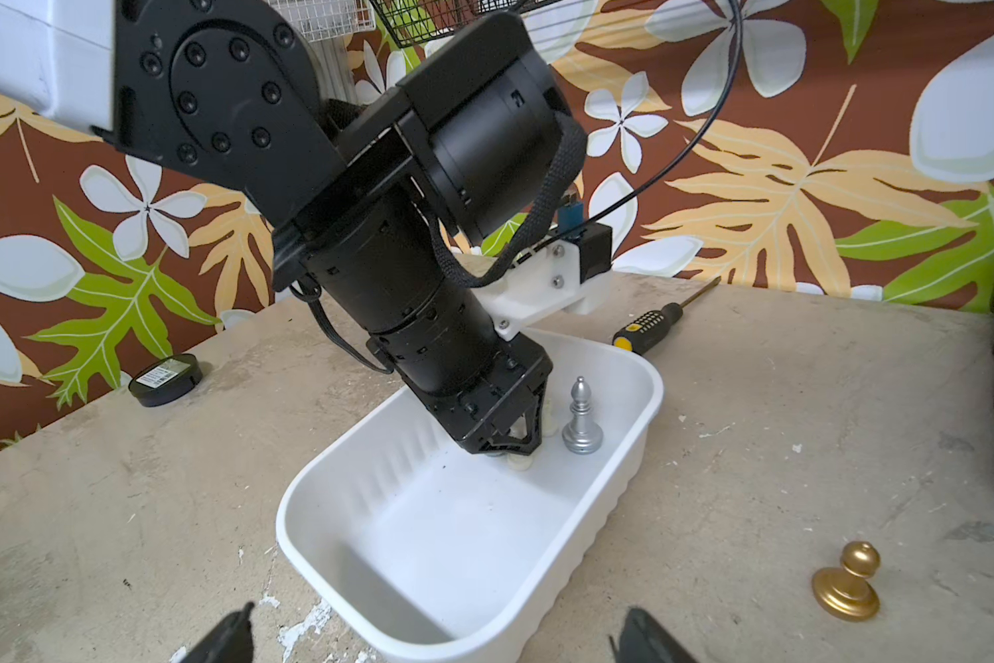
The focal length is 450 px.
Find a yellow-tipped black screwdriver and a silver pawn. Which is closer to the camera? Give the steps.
Yellow-tipped black screwdriver: pixel (645, 330), depth ≈ 40.8 cm
Silver pawn: pixel (583, 435), depth ≈ 33.1 cm
Depths: 33.1 < 40.8
Closer: silver pawn
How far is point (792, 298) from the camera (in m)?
0.446
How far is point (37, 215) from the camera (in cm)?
54.3
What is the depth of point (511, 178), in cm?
18.2
